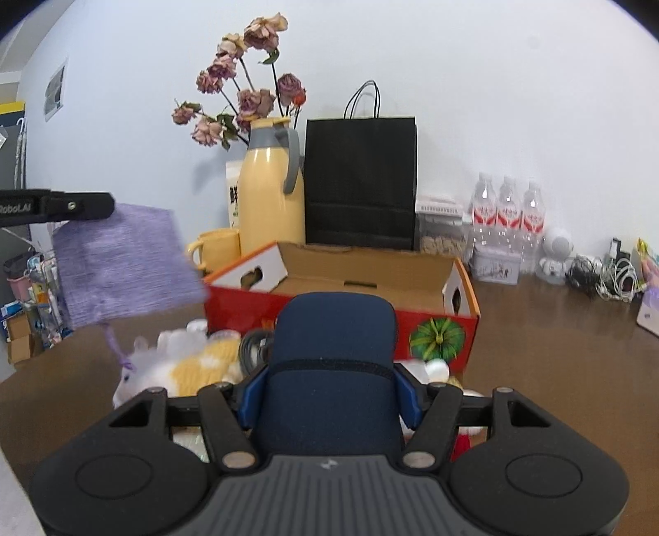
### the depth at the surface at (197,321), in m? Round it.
0.39 metres

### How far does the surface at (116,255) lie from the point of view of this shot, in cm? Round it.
17 centimetres

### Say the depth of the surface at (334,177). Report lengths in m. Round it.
0.64 metres

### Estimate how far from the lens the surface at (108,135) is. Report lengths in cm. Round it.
95 centimetres

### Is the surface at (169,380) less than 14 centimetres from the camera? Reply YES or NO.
NO

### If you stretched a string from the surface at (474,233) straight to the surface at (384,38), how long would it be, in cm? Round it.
55 centimetres

